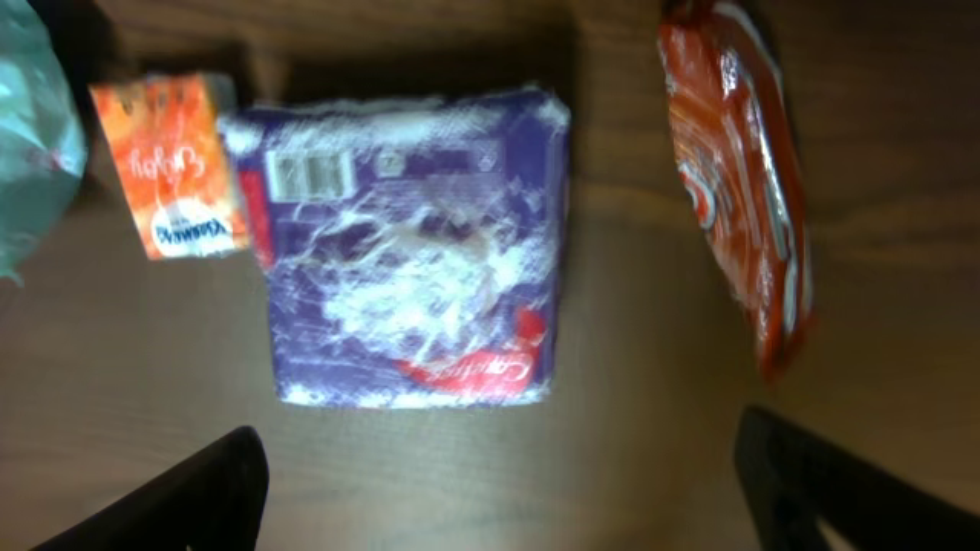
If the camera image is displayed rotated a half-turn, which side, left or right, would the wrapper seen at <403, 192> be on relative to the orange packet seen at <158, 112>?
Left
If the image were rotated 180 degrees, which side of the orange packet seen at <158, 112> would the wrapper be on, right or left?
Left
